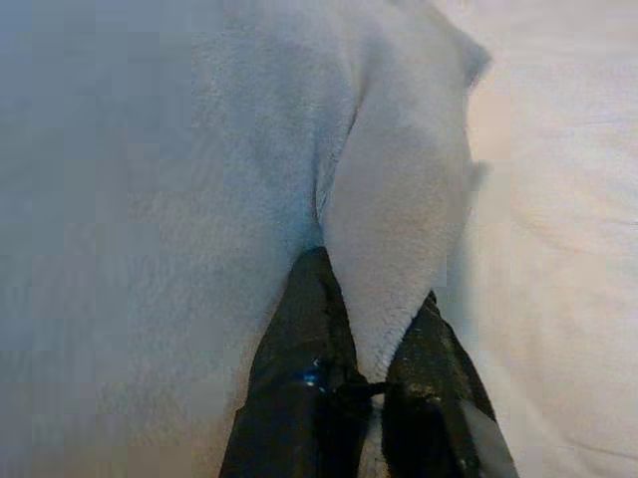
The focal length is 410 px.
What distance separates pixel x=146, y=349 from the camera?
Around 3.1 inches.
distance camera pixel x=112, y=265
About 3.2 inches.
What's the depth to pixel x=515, y=297?
I'd estimate 10.2 inches.
distance from camera to pixel x=326, y=276?
Around 3.0 inches.
So how far away from us is pixel x=33, y=295 in this picture?
Roughly 3.0 inches from the viewpoint.
I'd like the distance from the camera to pixel x=426, y=237.
Maybe 2.9 inches.
Camera distance of pixel x=252, y=268?
That's 3.5 inches.
